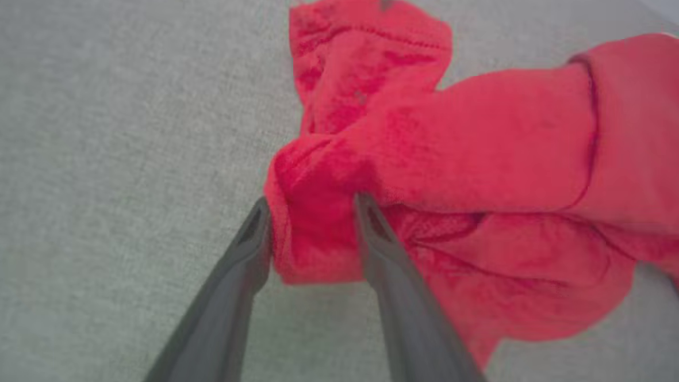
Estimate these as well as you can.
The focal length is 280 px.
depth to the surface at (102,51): 5.1 inches.
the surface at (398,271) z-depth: 3.0 inches.
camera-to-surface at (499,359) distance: 5.6 inches.
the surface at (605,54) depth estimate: 4.7 inches.
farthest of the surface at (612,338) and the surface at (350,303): The surface at (612,338).
